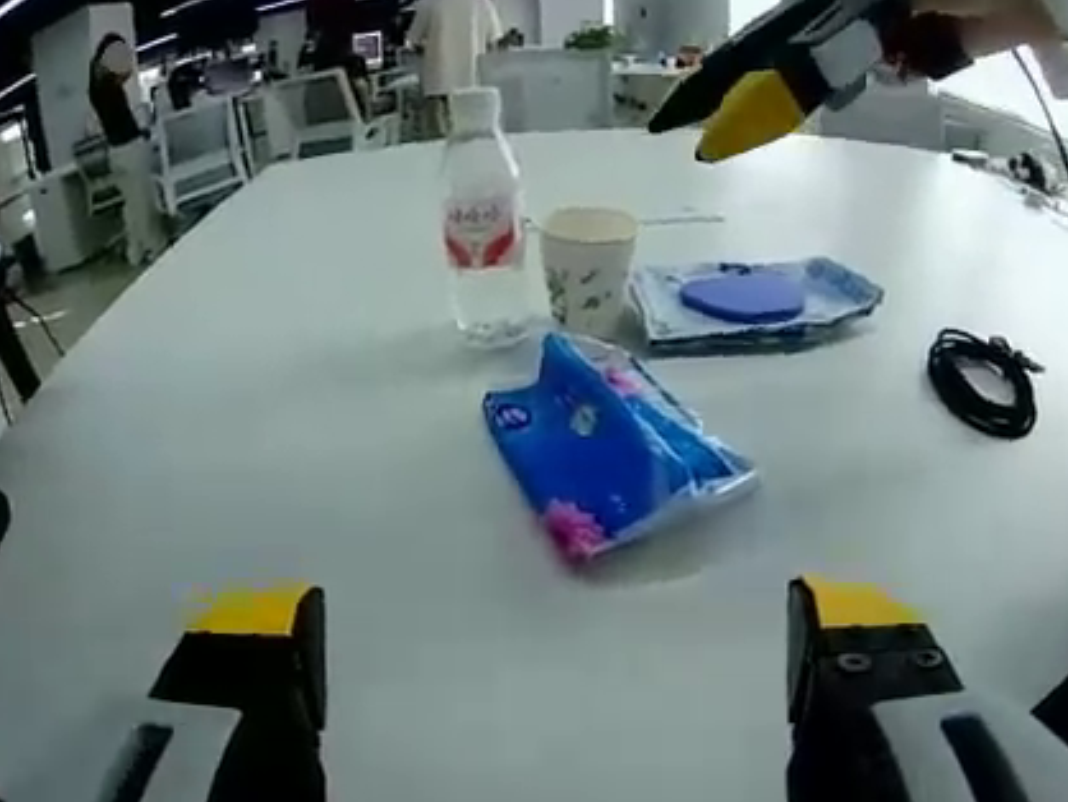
would the bottle at (484, 249) be more than 10cm across -> Nope
How much distance lies between the cup at (586, 243) and the blue flowered packet at (609, 461), point to point in cm? Number only. -> 14.2
From this vantage point, how far off is the cup at (586, 243) in cm? Number only. -> 33.6
